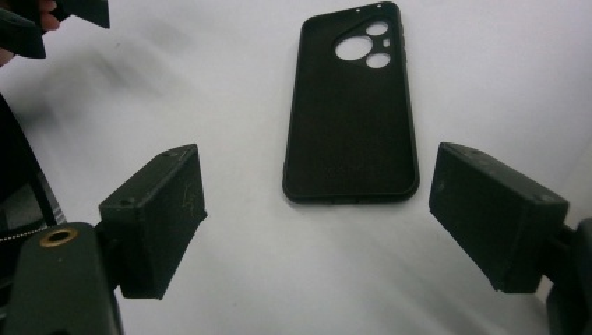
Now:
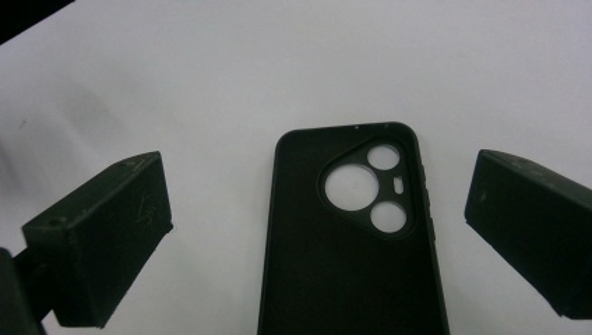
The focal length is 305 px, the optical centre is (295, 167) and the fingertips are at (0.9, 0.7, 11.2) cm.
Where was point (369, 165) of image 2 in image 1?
[366, 34]
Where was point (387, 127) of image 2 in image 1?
[380, 7]
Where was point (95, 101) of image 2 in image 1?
[168, 26]
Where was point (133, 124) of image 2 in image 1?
[198, 36]
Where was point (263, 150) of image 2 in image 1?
[292, 36]
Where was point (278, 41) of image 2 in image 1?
out of view
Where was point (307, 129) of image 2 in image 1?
[323, 14]
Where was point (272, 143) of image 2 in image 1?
[298, 27]
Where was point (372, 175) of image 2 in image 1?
[368, 40]
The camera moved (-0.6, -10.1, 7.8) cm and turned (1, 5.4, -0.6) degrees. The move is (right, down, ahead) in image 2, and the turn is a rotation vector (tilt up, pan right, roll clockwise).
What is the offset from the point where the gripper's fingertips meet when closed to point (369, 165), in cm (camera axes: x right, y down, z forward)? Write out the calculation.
In image 1: (366, 34)
Lens distortion: small
Corrected for the turn = (366, 34) rotated by (-1, -5.4, 0.6) degrees = (337, 43)
Disparity in y = 43 - 165 = -122 px
Pixels from centre = 43 - 167 = -124 px
Depth = (focal length * move down - pixels from centre * move ahead) / disparity = (305 * (-10.1) - (-124) * 7.8) / (-122) = (-3080.5 - (-967.2)) / (-122) = -2113.3 / (-122) = 17.3 cm
Right of the camera = (x - centre x) * depth / focal length = (369 - 295) * 17.3 / 305 = 4.2 cm
Down from the camera = (y - centre y) * depth / focal length = (165 - 167) * 17.3 / 305 = -0.1 cm
From the fingertips = (right, down, depth) - fingertips = (4.2, -0.1, 17.3) - (0.9, 0.7, 11.2) = (3.3, -0.8, 6.1) cm
Would closing now pinch that exact spot? no
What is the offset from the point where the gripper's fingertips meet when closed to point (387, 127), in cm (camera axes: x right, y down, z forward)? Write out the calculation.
In image 1: (380, 7)
Lens distortion: small
Corrected for the turn = (380, 7) rotated by (-1, -5.4, 0.6) degrees = (351, 18)
Disparity in y = 18 - 127 = -109 px
Pixels from centre = 18 - 167 = -149 px
Depth = (focal length * move down - pixels from centre * move ahead) / disparity = (305 * (-10.1) - (-149) * 7.8) / (-109) = (-3080.5 - (-1162.2)) / (-109) = -1918.3 / (-109) = 17.6 cm
Right of the camera = (x - centre x) * depth / focal length = (387 - 295) * 17.6 / 305 = 5.3 cm
Down from the camera = (y - centre y) * depth / focal length = (127 - 167) * 17.6 / 305 = -2.3 cm
From the fingertips = (right, down, depth) - fingertips = (5.3, -2.3, 17.6) - (0.9, 0.7, 11.2) = (4.4, -3.0, 6.4) cm
Would closing now pinch that exact spot? no
